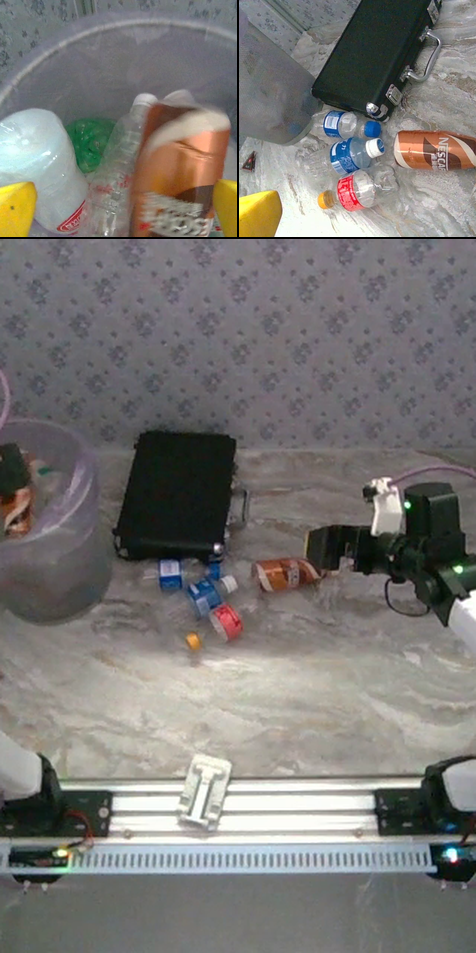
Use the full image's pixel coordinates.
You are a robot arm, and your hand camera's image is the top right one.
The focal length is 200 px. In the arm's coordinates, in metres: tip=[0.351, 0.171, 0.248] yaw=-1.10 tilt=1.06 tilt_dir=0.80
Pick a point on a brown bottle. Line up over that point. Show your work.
Brown bottle: pixel (448, 149)
Where the gripper would land: (466, 223)
Offset right in the image ≈ 0.006 m (measured parallel to the ground, though from here the point appears left of the landing spot)
Offset up in the image ≈ 0.083 m
Image right, in the arm's axes = (cos(yaw), sin(yaw)) = (cos(-1.10), sin(-1.10)) = (0.454, -0.891)
Image up, in the arm's axes = (-sin(yaw), cos(yaw)) = (0.891, 0.454)
Move = offset right × image right + offset up × image up = 0.006 × (0.454, -0.891) + 0.083 × (0.891, 0.454) = (0.077, 0.032) m
New position = tip + move = (0.351, 0.171) + (0.077, 0.032) = (0.428, 0.203) m
Length of the move = √(0.077² + 0.032²) = 0.083 m
Lined up to begin with (within 0.02 m)? 0.083 ≥ 0.02, so no
